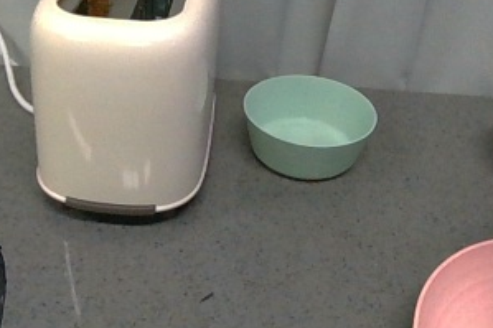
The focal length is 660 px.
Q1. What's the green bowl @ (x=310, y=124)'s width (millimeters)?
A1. Maybe 114 mm.

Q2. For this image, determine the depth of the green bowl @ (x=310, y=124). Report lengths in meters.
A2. 0.643 m.

